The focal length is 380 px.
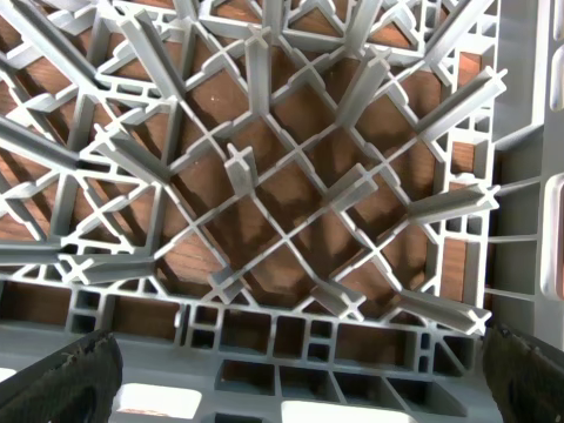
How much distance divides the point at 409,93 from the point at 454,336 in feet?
0.523

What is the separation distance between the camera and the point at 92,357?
0.085 m

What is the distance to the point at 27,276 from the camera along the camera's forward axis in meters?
0.221

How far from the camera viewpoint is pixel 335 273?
0.235 m

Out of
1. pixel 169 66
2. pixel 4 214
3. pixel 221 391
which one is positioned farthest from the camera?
pixel 4 214

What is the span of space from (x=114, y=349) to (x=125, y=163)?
101 millimetres

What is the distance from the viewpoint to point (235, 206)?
0.787ft

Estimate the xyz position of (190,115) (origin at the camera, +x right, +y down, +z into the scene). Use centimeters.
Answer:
(-5.4, -5.7, 23.1)

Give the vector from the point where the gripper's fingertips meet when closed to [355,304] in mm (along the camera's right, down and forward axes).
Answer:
(26, 3, 53)

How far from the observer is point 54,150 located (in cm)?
20.4

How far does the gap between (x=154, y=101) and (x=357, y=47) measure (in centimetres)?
13.0

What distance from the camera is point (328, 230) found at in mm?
241

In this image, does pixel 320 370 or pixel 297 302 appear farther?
pixel 297 302

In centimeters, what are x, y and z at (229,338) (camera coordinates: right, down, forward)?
(-3.1, 7.7, 23.1)

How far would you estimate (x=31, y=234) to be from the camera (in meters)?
0.233

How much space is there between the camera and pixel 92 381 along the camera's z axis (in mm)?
85

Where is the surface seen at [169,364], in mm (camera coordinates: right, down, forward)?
(-56, 77, 194)

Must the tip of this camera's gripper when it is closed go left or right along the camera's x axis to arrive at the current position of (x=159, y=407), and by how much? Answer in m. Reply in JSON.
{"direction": "left", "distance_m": 0.055}

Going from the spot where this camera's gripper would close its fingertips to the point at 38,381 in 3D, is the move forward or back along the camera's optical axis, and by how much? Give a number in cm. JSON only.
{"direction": "back", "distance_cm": 2.6}

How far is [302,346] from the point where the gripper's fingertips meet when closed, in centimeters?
13.4

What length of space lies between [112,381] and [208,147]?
6.40 inches

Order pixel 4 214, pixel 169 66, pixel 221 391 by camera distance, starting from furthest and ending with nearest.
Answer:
1. pixel 4 214
2. pixel 169 66
3. pixel 221 391

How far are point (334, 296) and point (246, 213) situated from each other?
85 mm

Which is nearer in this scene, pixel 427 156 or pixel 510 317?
pixel 510 317

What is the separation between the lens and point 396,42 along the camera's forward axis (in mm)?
254

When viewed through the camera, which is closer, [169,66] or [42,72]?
[169,66]

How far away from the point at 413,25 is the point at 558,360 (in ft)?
0.757
